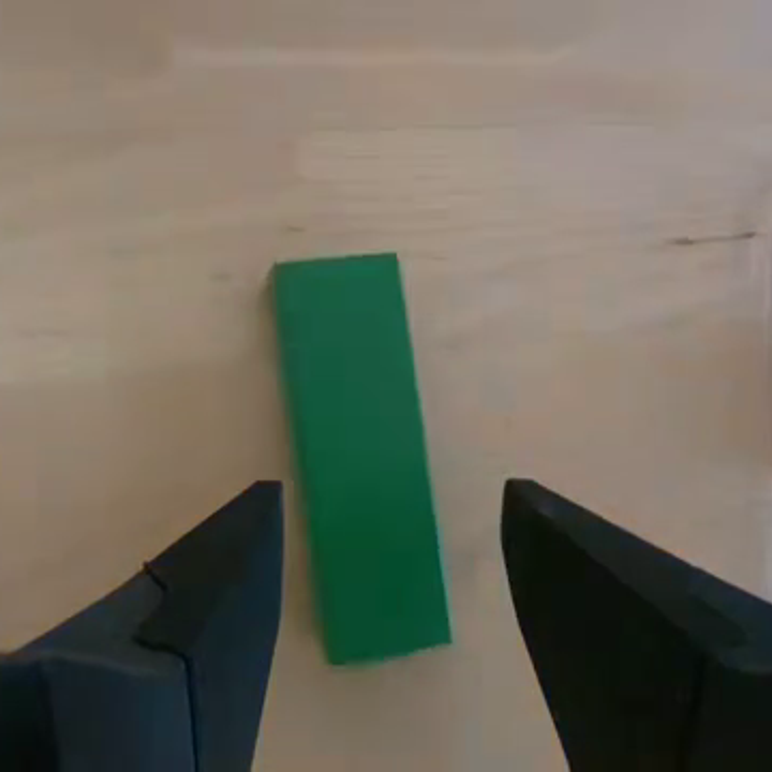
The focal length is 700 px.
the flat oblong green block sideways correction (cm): left by 0.3
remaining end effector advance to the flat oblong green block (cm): 1.0
